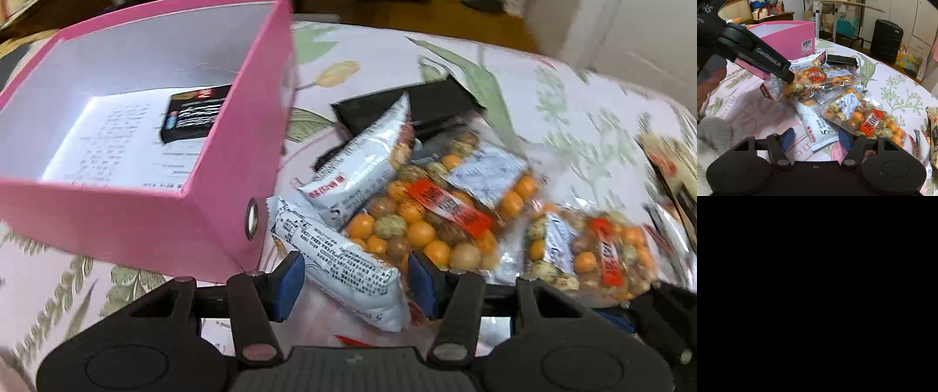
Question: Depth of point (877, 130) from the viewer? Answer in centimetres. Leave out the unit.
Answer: 13.7

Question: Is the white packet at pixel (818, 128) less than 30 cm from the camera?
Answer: Yes

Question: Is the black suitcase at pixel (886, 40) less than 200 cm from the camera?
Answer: Yes

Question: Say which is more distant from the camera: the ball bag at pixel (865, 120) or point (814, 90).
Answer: point (814, 90)

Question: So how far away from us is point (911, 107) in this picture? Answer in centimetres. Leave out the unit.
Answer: 19.3

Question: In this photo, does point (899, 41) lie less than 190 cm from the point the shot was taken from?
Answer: Yes

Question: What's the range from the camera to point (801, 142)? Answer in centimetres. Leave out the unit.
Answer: 15.9

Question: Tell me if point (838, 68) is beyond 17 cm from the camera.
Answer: Yes

